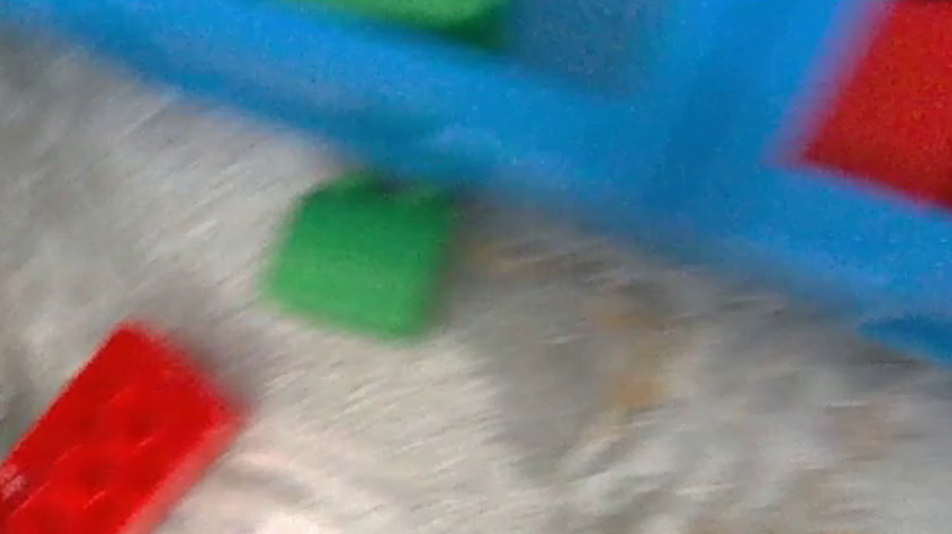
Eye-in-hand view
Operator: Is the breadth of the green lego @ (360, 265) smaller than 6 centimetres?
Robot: yes
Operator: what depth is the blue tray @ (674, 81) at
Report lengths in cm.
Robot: 12.6 centimetres
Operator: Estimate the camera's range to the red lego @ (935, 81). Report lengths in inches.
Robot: 6.2 inches
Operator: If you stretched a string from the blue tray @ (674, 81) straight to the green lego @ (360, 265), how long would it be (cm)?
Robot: 7.2 centimetres
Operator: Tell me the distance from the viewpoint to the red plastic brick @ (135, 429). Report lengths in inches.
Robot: 7.5 inches
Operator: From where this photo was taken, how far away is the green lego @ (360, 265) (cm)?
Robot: 17.7 centimetres
